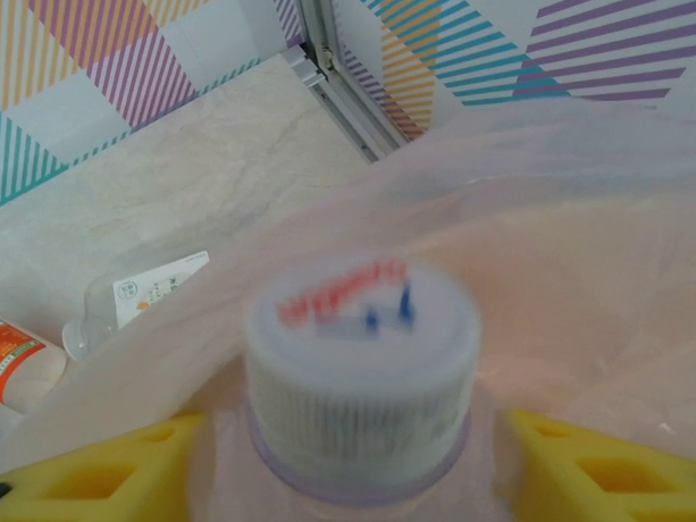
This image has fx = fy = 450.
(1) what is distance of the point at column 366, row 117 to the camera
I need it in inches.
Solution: About 20 inches from the camera.
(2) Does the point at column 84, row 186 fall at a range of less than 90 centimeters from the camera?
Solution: Yes
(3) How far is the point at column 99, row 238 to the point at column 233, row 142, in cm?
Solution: approx 17 centimeters
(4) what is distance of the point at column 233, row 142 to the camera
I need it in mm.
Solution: Maybe 489 millimeters.
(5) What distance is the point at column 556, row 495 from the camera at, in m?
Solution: I'd estimate 0.06 meters.
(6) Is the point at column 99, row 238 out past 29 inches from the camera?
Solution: No
